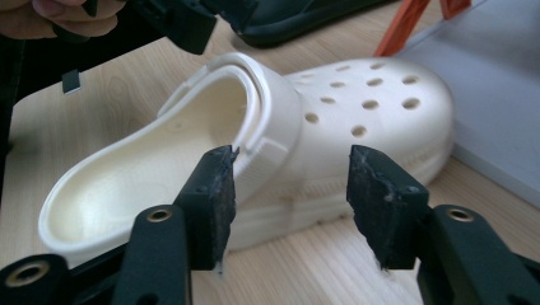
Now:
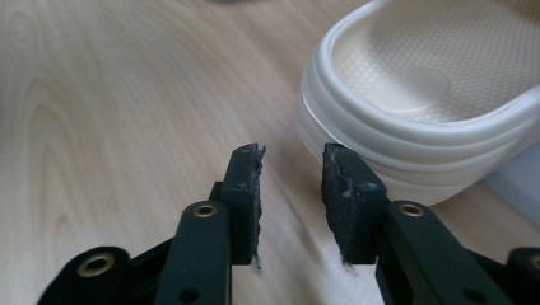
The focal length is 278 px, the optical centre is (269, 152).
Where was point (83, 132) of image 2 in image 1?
hidden
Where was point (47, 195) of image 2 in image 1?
hidden
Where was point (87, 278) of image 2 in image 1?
on the gripper
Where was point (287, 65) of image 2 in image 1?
hidden
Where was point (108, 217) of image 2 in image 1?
hidden
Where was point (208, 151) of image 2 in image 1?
hidden
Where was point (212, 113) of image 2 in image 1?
hidden
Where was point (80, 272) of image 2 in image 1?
on the gripper
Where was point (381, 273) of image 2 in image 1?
on the gripper
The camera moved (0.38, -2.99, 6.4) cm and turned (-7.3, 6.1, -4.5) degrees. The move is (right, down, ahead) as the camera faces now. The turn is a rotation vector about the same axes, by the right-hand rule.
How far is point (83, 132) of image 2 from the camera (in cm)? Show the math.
In image 1: hidden, so can't triangulate
Depth ~ 17.1 cm
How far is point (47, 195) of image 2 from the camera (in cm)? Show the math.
In image 1: hidden, so can't triangulate
Depth ~ 14.9 cm
